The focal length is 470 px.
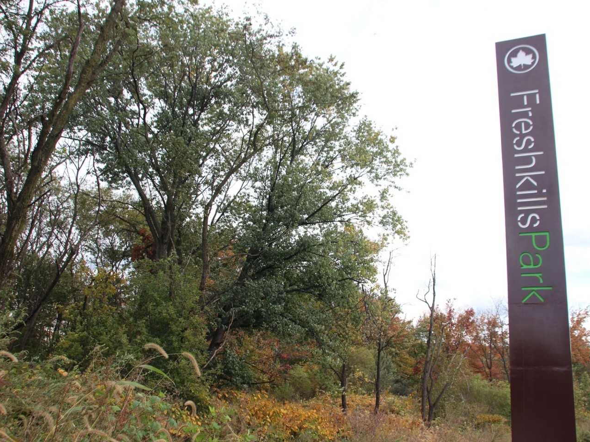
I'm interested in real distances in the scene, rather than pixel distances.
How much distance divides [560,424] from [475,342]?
29.9 meters

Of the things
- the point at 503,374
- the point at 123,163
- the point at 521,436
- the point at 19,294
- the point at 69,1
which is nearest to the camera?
the point at 521,436

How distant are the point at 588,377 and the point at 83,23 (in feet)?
90.0

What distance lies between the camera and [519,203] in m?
6.46

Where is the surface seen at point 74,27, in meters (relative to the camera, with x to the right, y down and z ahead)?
(-4.74, -4.17, 10.17)

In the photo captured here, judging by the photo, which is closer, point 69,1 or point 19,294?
point 69,1

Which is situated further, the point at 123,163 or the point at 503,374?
the point at 503,374

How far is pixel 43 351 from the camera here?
14723mm

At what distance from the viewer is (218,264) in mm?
15351

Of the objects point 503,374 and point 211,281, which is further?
point 503,374

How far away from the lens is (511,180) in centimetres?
656

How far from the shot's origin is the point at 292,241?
1484 centimetres

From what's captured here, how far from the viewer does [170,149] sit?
14133 mm

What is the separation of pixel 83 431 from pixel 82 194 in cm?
1794

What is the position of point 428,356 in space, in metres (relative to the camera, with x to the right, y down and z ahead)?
(4.42, 4.48, 15.36)

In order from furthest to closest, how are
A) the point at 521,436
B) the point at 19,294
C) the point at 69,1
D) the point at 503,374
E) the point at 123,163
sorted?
the point at 503,374 > the point at 19,294 > the point at 123,163 > the point at 69,1 > the point at 521,436

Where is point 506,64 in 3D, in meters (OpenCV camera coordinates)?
(3.21, -2.38, 7.02)

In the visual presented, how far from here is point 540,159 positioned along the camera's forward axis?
6.49 meters

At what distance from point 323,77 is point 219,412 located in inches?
415

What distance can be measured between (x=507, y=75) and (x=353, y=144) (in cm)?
988

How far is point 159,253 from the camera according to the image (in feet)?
52.4

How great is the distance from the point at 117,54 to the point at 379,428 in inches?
464

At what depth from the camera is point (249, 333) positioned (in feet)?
50.9
